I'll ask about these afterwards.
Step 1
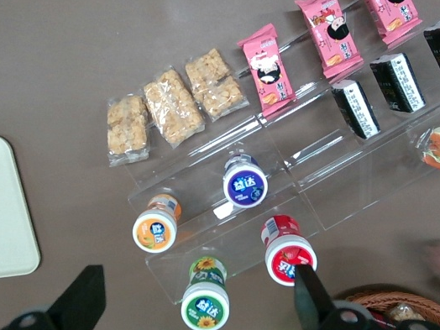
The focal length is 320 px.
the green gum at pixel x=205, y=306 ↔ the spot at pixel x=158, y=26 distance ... 421mm
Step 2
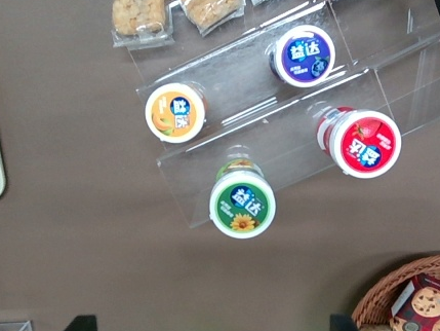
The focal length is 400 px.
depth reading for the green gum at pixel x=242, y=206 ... 324mm
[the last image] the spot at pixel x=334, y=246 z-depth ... 571mm
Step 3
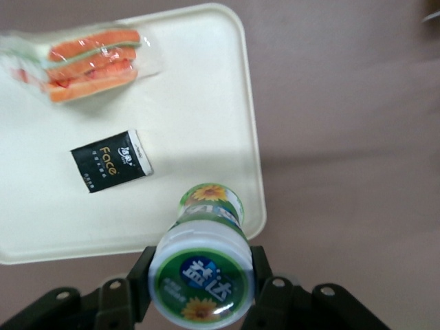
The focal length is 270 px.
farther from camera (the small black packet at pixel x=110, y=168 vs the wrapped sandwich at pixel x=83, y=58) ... the small black packet
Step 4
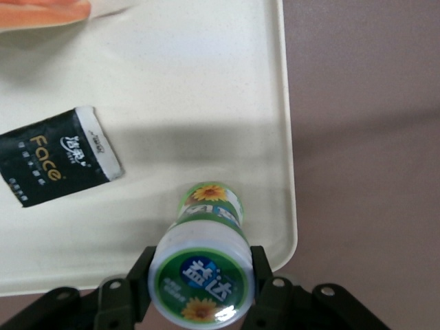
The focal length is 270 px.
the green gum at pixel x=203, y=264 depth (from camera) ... 124mm
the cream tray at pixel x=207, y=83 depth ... 185mm
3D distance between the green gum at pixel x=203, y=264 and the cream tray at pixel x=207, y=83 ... 121mm
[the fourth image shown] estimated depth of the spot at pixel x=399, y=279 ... 230mm
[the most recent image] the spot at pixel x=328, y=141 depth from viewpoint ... 195mm
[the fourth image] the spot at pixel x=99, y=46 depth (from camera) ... 180mm
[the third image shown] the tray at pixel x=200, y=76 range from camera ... 294mm
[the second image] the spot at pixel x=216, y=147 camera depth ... 549mm
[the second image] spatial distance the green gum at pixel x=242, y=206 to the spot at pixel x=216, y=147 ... 234mm
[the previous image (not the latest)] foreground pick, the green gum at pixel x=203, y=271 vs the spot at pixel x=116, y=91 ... the green gum at pixel x=203, y=271
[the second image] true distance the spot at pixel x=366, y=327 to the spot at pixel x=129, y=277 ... 359mm
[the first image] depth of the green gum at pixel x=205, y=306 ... 368mm
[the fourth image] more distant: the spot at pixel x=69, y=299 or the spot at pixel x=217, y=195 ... the spot at pixel x=217, y=195
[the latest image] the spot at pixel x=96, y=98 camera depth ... 192mm
